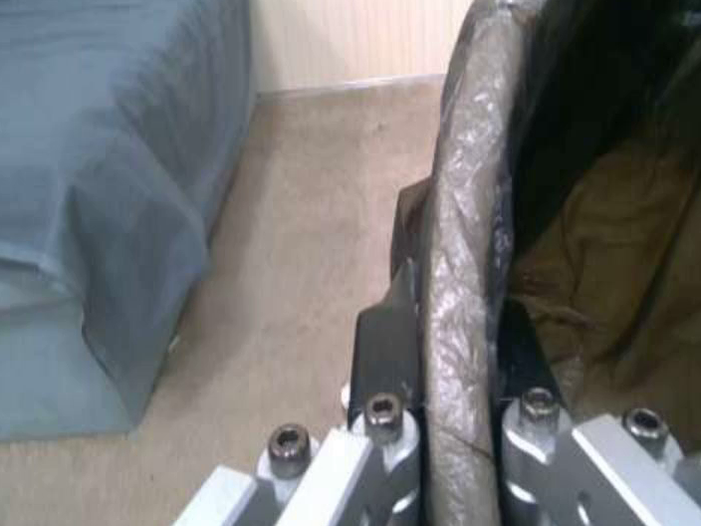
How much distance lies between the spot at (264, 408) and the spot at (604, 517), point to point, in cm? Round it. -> Estimated: 59 cm.
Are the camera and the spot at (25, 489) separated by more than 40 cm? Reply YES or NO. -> YES
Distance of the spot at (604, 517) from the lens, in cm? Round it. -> Depth: 7 cm.
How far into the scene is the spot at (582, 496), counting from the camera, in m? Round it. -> Approximately 0.08 m.
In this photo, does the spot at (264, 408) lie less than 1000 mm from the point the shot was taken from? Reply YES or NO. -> YES
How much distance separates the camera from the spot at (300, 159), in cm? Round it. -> The camera is 102 cm from the spot at (300, 159).
